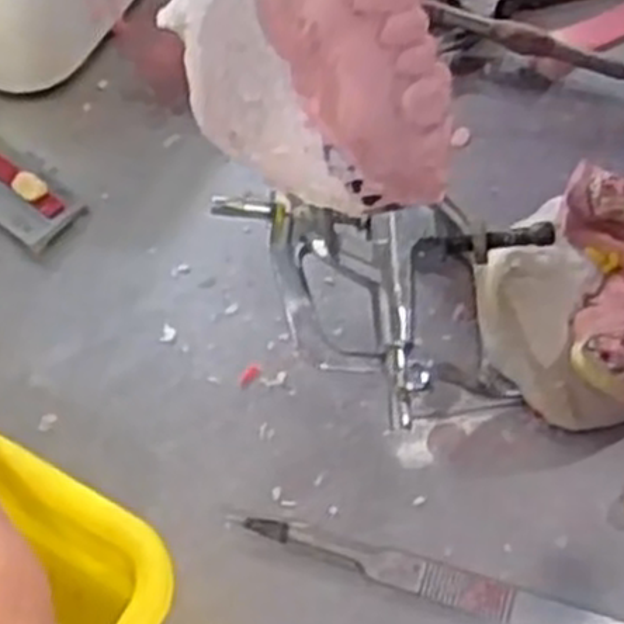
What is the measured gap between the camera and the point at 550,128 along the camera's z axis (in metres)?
0.330

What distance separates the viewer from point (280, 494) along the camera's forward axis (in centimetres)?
28.1

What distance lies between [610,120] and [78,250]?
0.548 feet

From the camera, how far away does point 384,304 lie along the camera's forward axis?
9.31 inches

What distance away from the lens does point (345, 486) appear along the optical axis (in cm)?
28.2

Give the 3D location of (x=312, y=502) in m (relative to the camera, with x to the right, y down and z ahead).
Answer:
(0.000, 0.050, 0.281)

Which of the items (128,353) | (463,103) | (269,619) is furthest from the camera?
(463,103)

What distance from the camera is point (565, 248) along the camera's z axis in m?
0.287

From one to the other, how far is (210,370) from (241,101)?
0.457 ft

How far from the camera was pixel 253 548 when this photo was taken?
0.274 metres

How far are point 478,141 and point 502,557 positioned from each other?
0.129m

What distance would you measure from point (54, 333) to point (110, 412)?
0.031 metres

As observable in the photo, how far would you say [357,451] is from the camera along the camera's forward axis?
0.940 feet

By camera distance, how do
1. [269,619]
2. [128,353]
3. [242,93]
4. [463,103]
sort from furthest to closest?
1. [463,103]
2. [128,353]
3. [269,619]
4. [242,93]

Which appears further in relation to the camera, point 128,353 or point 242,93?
point 128,353

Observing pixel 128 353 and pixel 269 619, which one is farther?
pixel 128 353

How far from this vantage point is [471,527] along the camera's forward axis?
0.277 metres

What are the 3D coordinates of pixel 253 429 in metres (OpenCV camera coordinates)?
(-0.016, 0.032, 0.290)

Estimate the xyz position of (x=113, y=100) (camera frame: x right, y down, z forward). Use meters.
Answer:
(-0.063, -0.067, 0.339)

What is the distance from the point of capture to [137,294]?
309 mm

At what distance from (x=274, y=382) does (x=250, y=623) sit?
0.212 feet

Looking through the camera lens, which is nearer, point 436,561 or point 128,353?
point 436,561

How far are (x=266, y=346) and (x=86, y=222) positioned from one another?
70 mm
